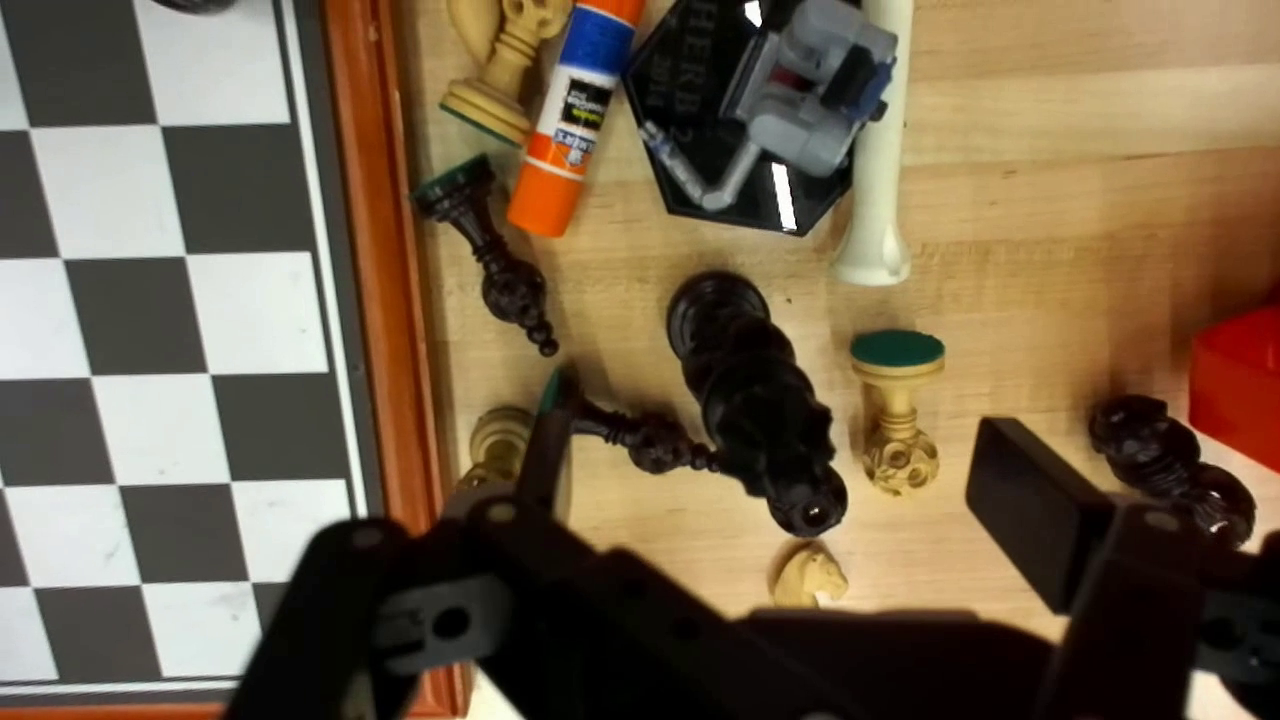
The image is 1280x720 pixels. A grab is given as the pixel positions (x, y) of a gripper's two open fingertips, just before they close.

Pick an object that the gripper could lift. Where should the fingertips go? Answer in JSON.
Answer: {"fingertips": [[876, 508], [891, 303]]}

